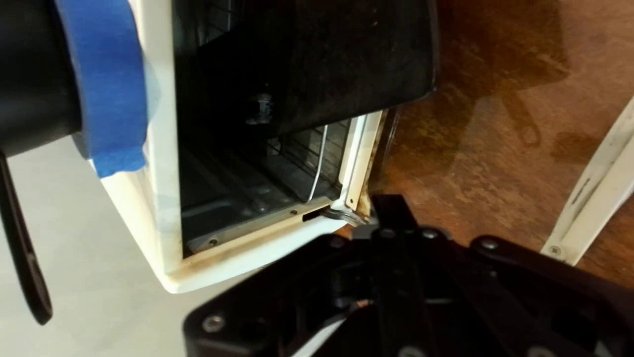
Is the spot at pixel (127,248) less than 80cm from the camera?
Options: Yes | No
No
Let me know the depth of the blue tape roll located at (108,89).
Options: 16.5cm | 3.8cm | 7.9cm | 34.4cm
16.5cm
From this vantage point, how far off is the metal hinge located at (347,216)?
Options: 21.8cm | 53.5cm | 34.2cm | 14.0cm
34.2cm
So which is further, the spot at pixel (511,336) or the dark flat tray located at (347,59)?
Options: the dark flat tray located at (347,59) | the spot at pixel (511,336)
the dark flat tray located at (347,59)
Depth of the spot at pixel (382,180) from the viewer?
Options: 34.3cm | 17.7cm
34.3cm
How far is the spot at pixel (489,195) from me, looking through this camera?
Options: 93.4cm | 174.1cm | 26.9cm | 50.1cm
26.9cm
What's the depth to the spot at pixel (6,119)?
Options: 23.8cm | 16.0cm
16.0cm
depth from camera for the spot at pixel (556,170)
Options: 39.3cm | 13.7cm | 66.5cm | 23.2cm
23.2cm
